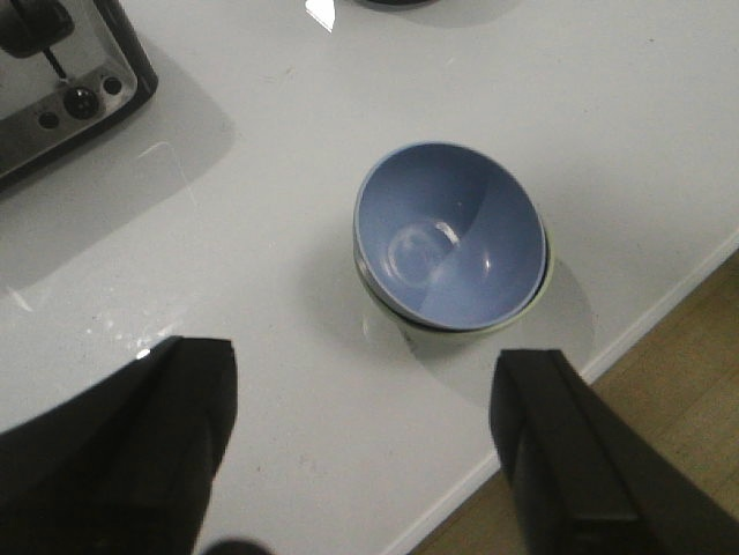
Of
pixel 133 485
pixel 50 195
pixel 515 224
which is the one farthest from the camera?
pixel 50 195

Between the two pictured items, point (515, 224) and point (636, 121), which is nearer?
point (515, 224)

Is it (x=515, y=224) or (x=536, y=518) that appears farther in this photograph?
(x=515, y=224)

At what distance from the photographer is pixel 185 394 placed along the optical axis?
0.094m

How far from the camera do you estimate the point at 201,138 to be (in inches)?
20.54

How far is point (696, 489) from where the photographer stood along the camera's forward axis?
0.073 metres

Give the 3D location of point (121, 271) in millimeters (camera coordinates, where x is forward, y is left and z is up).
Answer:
(452, 197, -15)

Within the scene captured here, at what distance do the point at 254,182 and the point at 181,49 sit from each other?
198 millimetres

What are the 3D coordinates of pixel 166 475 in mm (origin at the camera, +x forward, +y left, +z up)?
(76, 27, -30)

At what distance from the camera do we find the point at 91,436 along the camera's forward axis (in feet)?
0.250

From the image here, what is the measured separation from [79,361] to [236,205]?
167 mm

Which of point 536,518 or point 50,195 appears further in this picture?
point 50,195

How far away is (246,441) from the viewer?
14.92 inches

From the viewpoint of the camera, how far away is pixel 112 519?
0.071 meters

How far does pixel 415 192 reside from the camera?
41.7 cm

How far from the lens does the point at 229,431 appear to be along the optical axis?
0.110 m

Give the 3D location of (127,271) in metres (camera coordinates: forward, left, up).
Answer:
(0.452, 0.193, -0.015)

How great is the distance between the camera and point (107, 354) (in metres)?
0.416

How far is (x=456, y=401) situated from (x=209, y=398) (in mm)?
315

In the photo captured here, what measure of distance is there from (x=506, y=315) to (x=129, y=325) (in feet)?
0.905

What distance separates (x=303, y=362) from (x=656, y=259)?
0.913ft

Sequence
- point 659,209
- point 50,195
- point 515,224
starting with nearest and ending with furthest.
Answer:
point 515,224
point 659,209
point 50,195
